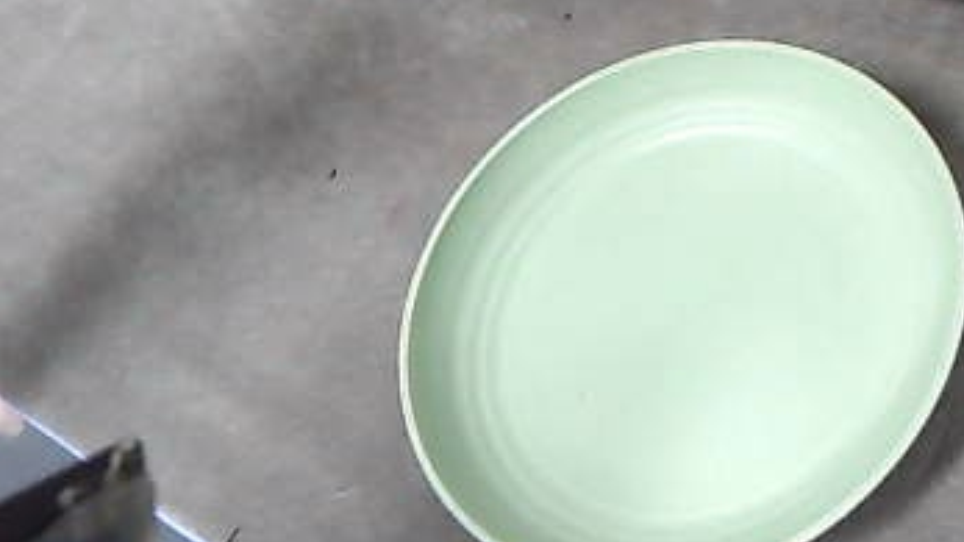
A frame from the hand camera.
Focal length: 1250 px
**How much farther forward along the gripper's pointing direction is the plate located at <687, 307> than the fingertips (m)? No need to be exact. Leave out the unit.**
0.28

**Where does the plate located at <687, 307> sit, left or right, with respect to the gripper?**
right

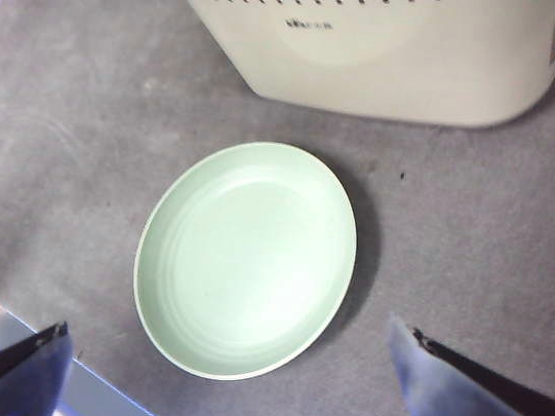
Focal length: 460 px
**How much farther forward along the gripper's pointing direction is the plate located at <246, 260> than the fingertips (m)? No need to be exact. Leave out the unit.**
0.24

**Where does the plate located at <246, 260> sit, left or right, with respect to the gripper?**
right

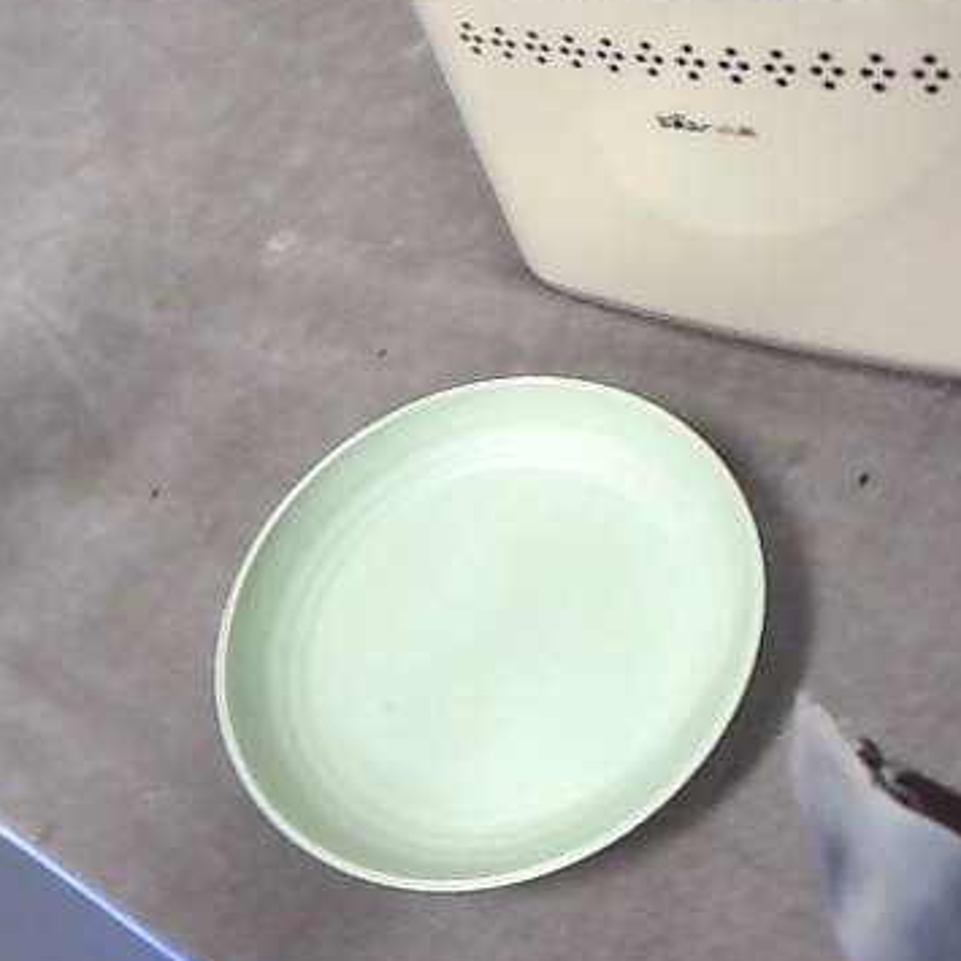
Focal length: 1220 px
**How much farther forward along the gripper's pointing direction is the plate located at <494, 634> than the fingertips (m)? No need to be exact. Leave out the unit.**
0.28

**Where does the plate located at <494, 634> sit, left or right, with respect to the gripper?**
right

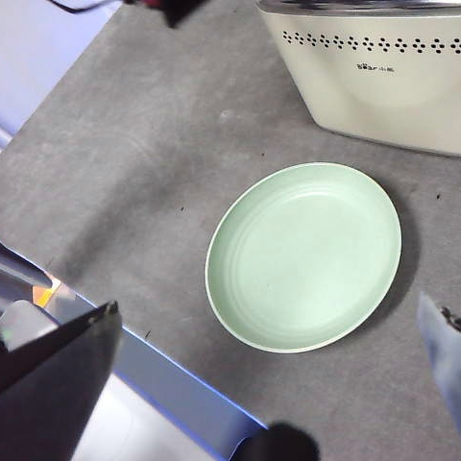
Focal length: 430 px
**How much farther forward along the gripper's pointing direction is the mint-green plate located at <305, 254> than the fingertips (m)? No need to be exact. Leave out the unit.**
0.28

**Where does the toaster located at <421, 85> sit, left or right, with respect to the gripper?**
right

